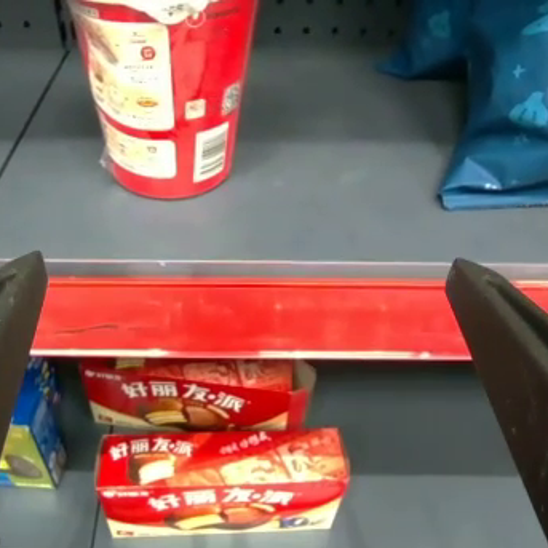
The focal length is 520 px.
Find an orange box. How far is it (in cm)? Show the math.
Pixel: (232, 481)
Edges: (96, 487), (348, 479)
Size in the image = √((348 − 96)² + (487 − 479)²) = 252 px
Physical size ≈ 25.0 cm
Depth = focal length × physical size / size in the image = 520 × 25.0 / 252 = 51.6 cm
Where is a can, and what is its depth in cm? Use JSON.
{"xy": [163, 47], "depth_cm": 22.6}
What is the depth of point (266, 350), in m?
0.26
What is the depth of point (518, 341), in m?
0.09
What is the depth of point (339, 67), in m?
0.44
